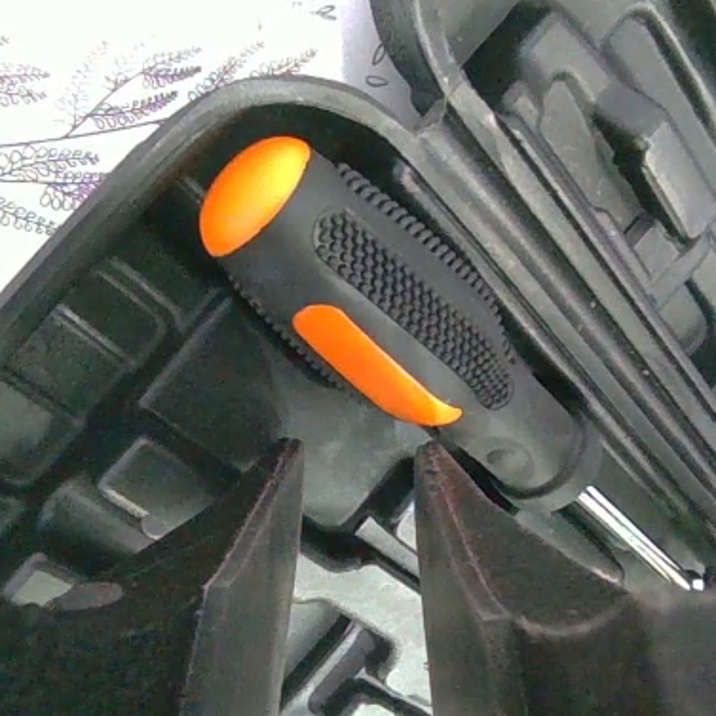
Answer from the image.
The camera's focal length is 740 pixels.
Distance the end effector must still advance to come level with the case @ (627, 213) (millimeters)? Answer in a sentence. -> Counting only the direction the gripper points, the case @ (627, 213) is ahead of the jaw tips by 52 mm.
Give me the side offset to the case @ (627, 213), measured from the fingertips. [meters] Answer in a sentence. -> The sideways correction needed to align the end effector with the case @ (627, 213) is 0.062 m right.
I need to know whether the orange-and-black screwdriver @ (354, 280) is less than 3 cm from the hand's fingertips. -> no
